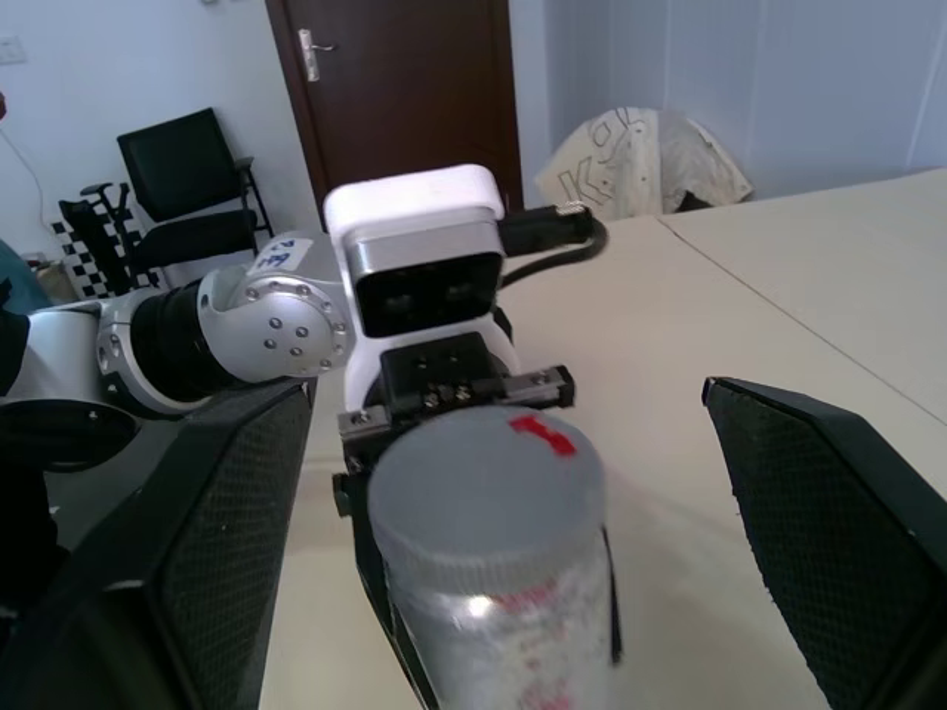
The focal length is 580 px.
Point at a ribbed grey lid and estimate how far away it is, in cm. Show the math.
Pixel: (489, 496)
Opposite edges: (369, 500), (602, 500)
Size in the image = 602 − 369 = 233 px
True size ≈ 4.2 cm
Distance = focal length × true size / size in the image = 580 × 4.2 / 233 = 10.5 cm
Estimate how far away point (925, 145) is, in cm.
80.1
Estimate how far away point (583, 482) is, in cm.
10.4
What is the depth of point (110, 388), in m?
0.276
